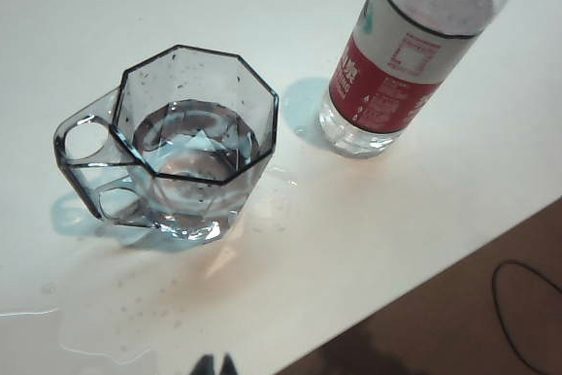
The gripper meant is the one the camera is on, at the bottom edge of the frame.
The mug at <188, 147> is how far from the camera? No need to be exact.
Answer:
Close to 305 millimetres.
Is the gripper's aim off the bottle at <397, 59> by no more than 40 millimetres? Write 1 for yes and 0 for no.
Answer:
0
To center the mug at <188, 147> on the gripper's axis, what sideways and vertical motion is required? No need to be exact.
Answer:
Move the gripper 42 millimetres to the left and 39 millimetres down.
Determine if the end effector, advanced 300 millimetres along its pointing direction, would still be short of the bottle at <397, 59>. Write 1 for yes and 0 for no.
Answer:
0
